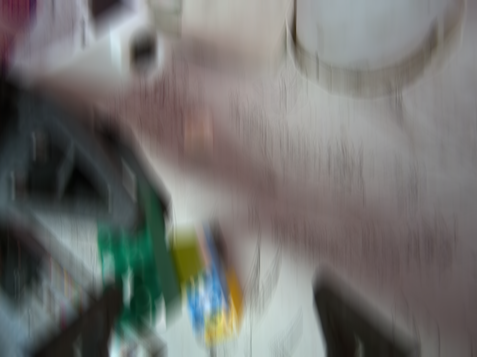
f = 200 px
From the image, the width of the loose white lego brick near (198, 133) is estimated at 37 millimetres.
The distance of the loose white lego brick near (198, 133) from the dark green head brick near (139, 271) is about 171 millimetres.
